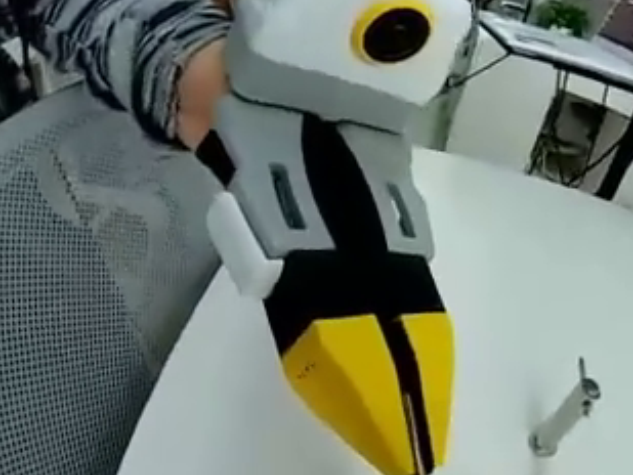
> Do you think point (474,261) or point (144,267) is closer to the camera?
point (144,267)
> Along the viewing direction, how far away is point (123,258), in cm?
28.2
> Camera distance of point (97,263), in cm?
25.9
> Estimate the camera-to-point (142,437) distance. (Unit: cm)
21.5
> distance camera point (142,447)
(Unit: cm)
21.0
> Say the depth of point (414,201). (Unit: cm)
16.0
